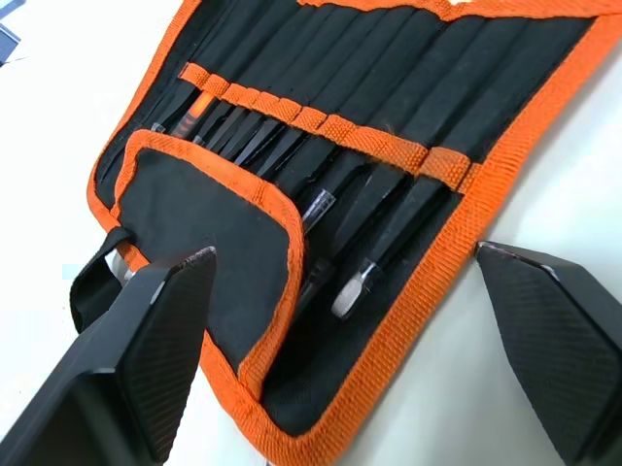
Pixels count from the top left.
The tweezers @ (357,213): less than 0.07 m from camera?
No
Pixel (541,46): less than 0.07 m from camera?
No
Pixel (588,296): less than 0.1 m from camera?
Yes
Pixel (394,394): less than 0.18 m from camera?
Yes
